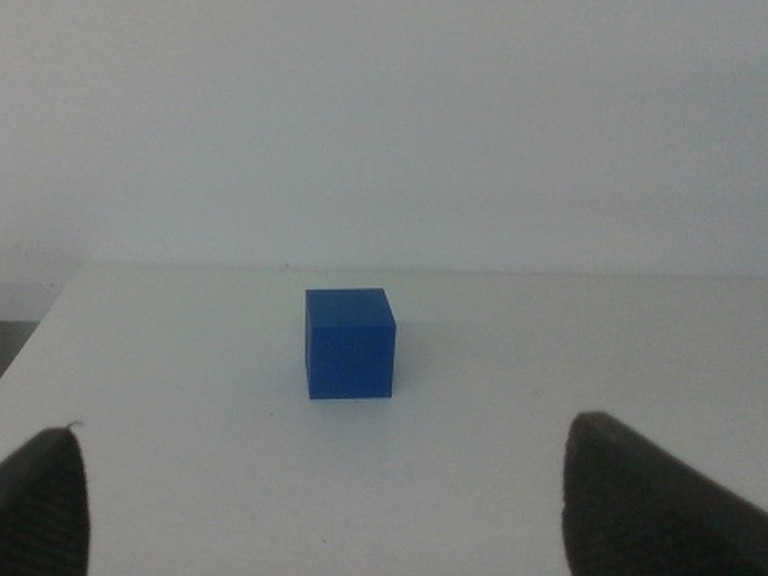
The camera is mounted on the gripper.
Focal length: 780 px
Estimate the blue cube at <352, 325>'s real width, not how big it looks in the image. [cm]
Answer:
About 5.0 centimeters
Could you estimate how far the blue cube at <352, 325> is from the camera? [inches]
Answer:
About 17.4 inches
